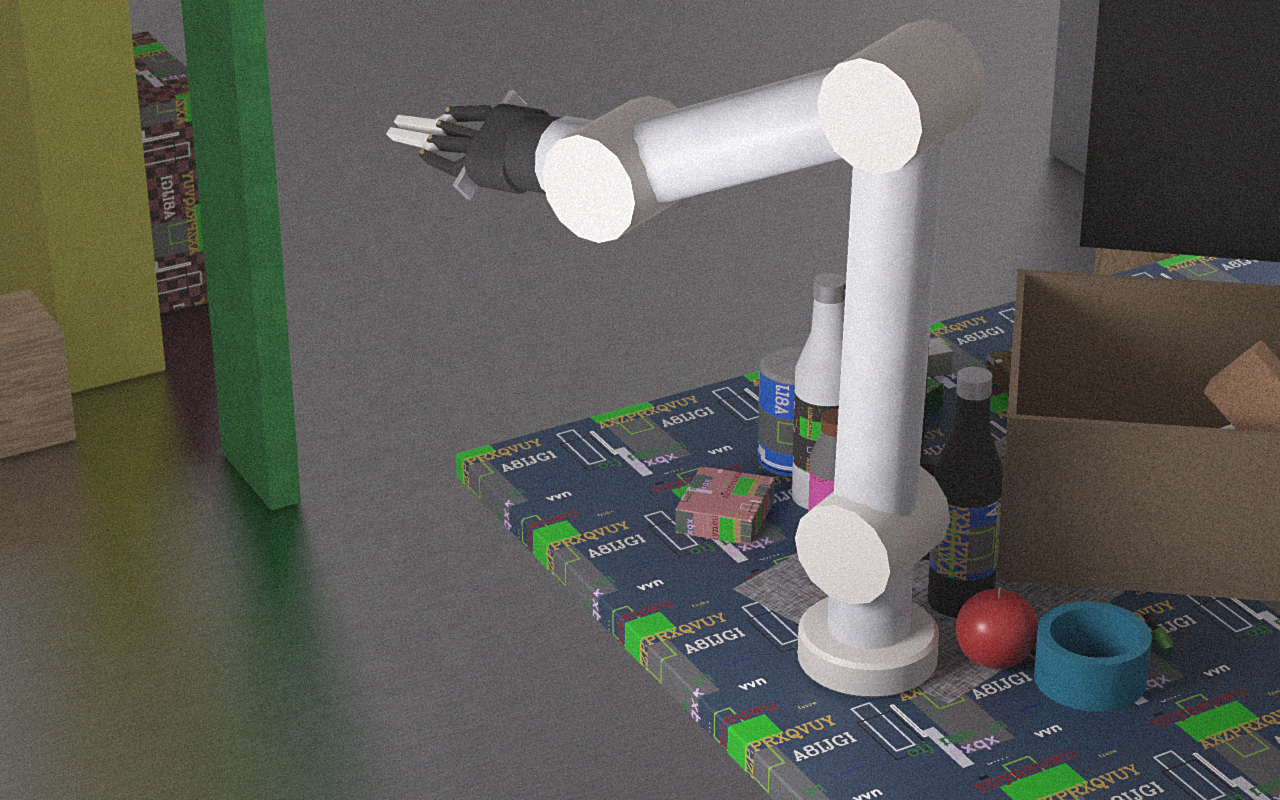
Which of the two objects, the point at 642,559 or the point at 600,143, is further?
the point at 642,559

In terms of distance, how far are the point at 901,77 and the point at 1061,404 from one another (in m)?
0.751

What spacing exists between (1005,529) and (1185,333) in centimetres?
34.0

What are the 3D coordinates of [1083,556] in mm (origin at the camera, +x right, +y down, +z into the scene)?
(401, 141, 2463)

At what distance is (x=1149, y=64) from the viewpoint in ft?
9.190

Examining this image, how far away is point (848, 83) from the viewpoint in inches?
81.81

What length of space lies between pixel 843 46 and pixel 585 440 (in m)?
3.151

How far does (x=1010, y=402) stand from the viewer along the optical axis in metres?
2.430

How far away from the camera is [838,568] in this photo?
7.498 feet

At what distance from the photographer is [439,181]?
5141mm

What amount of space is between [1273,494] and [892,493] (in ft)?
1.245

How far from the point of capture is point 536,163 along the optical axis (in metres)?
2.274

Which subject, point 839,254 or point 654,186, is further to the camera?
point 839,254

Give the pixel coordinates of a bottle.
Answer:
(968,500)

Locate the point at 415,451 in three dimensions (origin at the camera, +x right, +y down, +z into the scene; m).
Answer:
(-0.350, 0.080, 4.252)

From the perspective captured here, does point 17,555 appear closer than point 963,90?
No

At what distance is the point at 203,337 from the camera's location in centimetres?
459.0

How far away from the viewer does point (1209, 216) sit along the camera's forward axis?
2.868 metres
